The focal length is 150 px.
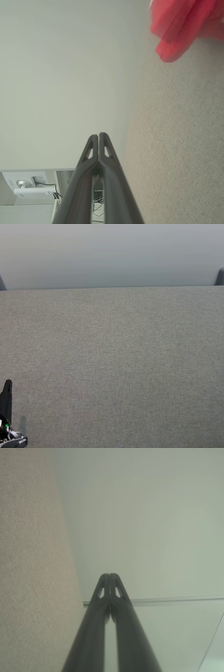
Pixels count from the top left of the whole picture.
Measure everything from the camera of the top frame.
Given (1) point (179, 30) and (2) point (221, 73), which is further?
(2) point (221, 73)

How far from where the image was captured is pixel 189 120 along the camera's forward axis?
0.206 metres

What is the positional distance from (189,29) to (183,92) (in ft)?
0.353

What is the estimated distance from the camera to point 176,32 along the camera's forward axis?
12.7 cm

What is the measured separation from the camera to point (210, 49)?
0.590ft

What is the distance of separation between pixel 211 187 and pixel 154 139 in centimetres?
13.4

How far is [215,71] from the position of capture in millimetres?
171

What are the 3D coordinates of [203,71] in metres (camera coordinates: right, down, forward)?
(0.104, -0.045, 0.187)

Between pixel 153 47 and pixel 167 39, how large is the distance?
0.693 ft

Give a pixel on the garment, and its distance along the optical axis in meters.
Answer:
(179,27), 0.125 meters

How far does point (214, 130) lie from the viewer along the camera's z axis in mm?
169

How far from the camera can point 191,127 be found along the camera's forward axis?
0.200 m

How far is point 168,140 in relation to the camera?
249mm

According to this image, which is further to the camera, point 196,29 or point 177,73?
point 177,73

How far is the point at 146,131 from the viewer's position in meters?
0.339

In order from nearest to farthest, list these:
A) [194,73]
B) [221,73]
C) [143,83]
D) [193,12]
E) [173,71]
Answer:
[193,12] → [221,73] → [194,73] → [173,71] → [143,83]

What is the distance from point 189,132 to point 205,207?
0.089 meters

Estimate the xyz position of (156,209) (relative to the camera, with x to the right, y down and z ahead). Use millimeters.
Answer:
(84, 182, 280)
